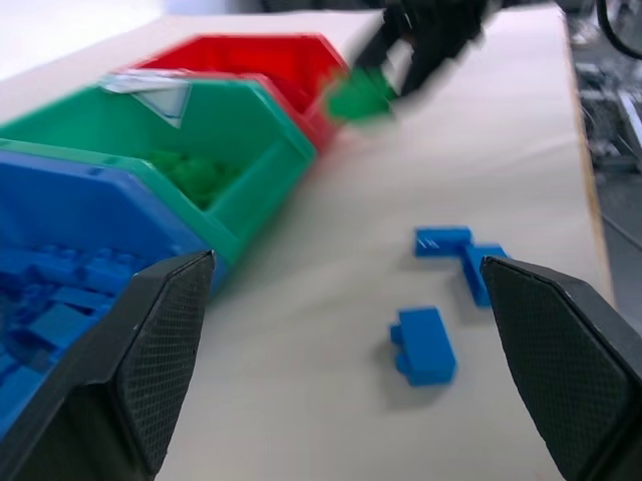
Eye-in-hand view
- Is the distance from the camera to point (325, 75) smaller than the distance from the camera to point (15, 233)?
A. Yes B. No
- B
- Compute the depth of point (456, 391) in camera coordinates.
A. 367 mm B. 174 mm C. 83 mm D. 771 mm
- B
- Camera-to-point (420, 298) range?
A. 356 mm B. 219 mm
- B
